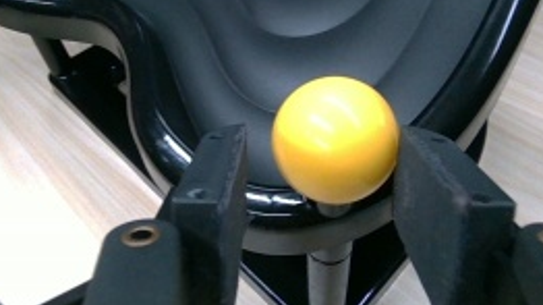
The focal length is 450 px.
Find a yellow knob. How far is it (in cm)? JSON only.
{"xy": [336, 131], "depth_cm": 10.8}
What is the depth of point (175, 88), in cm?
16.8
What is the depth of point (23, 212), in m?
0.261
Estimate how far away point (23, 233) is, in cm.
25.1
